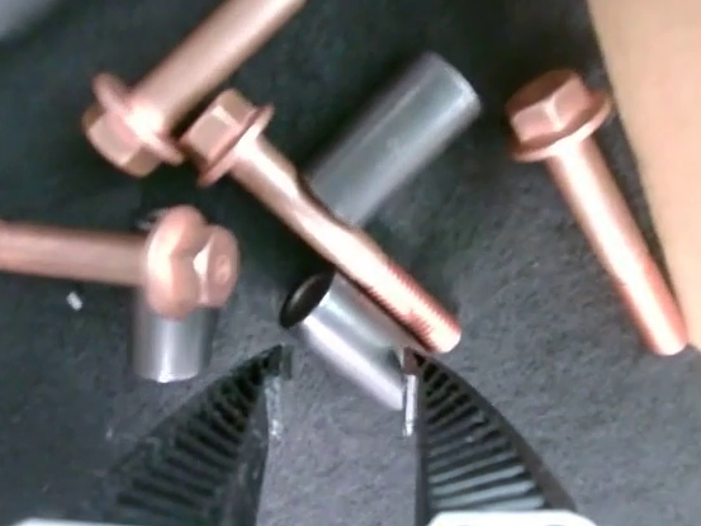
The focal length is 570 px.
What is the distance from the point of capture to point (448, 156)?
0.385ft

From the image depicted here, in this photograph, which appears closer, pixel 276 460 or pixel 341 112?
pixel 341 112

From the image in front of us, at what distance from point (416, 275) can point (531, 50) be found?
50mm

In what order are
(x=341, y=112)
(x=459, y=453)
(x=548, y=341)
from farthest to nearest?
(x=548, y=341) → (x=341, y=112) → (x=459, y=453)

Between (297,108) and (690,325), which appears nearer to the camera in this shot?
(297,108)

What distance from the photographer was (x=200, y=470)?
90mm

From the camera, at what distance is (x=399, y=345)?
12.8 cm

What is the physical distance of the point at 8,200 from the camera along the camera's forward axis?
11.5 centimetres

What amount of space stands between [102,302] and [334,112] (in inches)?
2.58

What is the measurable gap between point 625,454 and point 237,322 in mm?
104

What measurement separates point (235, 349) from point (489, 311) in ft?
0.195

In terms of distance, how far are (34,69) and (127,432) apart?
0.281 feet

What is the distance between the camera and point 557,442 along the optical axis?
146 mm

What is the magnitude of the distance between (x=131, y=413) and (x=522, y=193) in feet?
0.344

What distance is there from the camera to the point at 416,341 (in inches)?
5.17

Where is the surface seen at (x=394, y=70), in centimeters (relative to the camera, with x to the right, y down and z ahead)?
(0.8, -3.6, 10.9)

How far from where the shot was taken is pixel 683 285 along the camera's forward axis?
0.438 feet

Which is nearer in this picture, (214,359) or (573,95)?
(573,95)

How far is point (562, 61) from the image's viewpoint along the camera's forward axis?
11.1 centimetres

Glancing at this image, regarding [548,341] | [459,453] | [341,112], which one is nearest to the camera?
[459,453]

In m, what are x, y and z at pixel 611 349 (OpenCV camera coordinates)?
(0.061, 0.020, 0.134)

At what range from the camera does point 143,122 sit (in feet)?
0.341

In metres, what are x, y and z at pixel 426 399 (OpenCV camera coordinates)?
(0.014, 0.025, 0.105)
